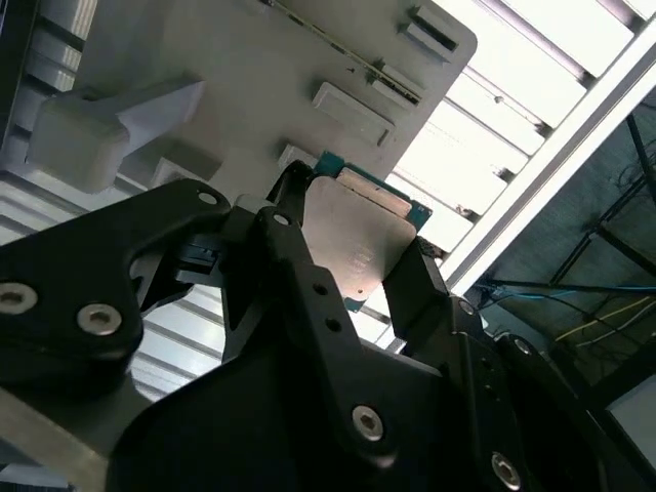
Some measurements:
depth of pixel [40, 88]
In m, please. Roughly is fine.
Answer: Approx. 0.28m.
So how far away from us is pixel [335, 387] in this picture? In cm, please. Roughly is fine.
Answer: Approx. 7cm.
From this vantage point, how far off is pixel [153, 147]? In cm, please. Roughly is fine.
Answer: Approx. 29cm.
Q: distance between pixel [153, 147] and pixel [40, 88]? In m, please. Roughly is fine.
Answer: Approx. 0.08m.
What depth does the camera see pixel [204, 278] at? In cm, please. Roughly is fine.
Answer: Approx. 11cm.
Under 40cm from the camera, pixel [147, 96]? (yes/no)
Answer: Yes.
